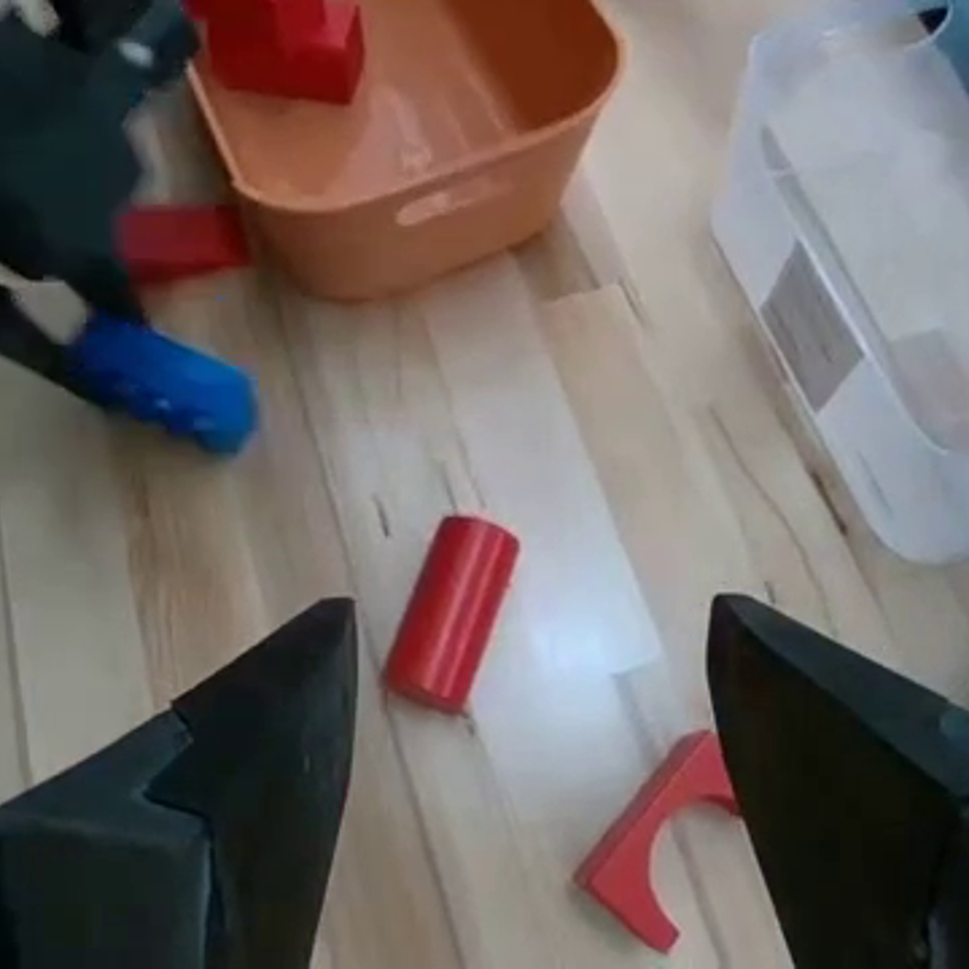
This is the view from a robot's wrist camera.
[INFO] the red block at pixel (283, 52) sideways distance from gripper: 7.7 cm left
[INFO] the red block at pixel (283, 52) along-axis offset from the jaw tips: 30.7 cm
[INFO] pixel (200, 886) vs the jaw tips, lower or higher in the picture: lower
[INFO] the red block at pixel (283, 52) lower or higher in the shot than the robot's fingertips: higher
